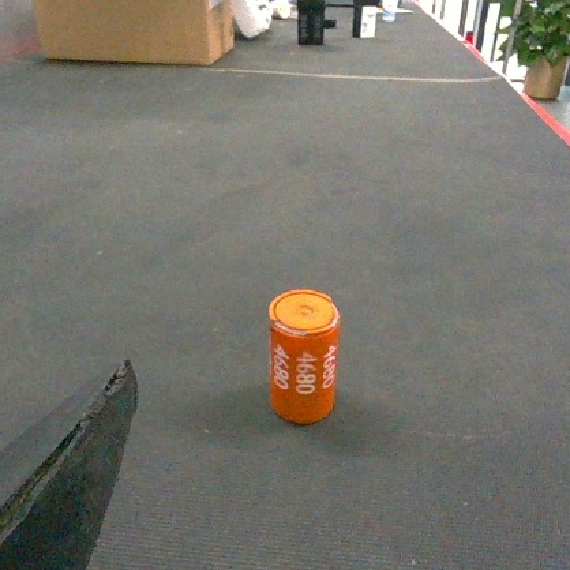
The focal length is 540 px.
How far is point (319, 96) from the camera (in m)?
1.154
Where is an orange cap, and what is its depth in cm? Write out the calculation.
Location: (304, 355)
Edge pixels: (304, 289), (304, 424)
Span in the image = 424 - 289 = 135 px
Actual span ~ 9.1 cm
Distance from the camera = focal length * actual span / span in the image = 540 * 9.1 / 135 = 36.4 cm
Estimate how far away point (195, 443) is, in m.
0.350
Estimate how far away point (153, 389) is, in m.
0.393
